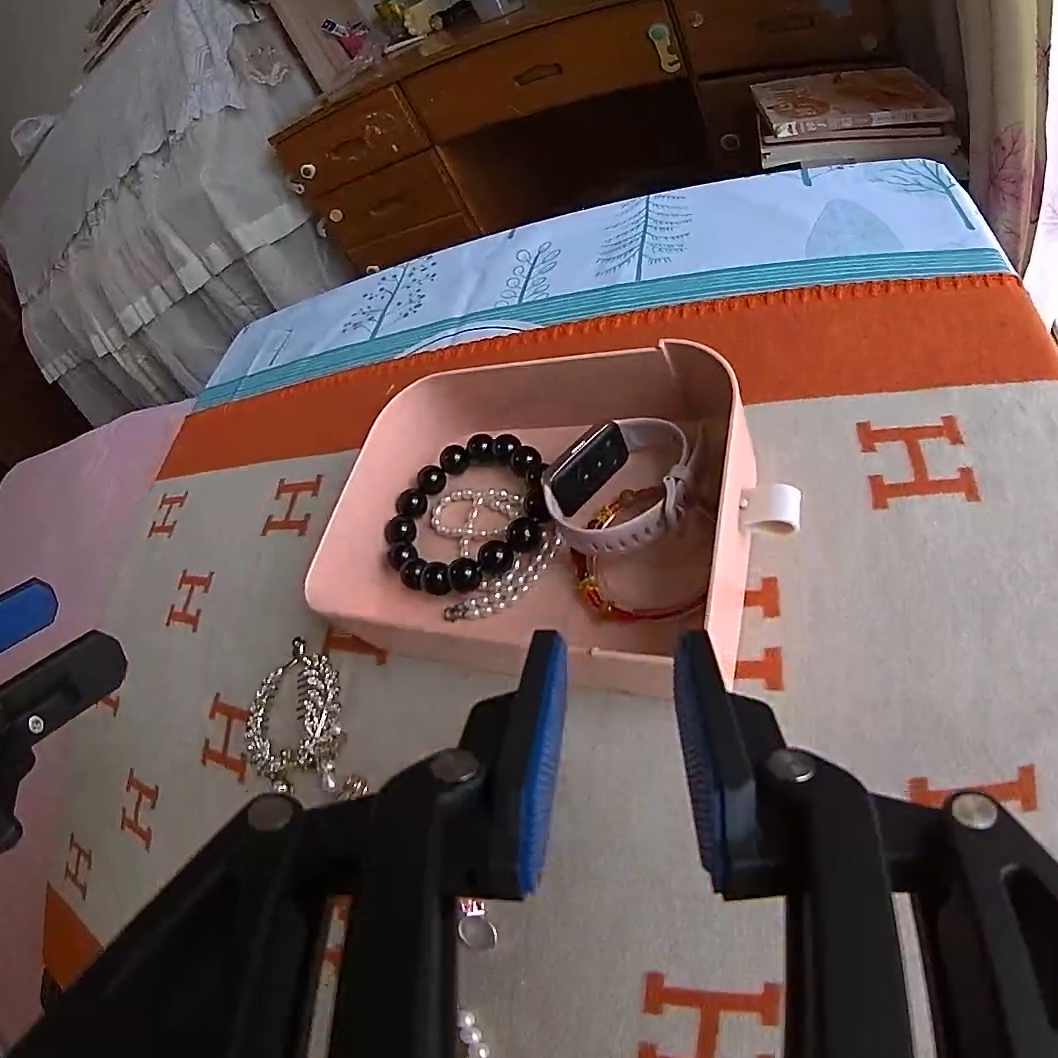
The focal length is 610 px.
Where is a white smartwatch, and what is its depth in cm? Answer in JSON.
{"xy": [596, 456], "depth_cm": 25.7}
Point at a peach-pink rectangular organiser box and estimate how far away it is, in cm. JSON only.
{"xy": [546, 402], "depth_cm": 28.6}
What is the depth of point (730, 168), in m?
0.957
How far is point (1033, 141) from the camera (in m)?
0.417
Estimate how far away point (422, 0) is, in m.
1.059
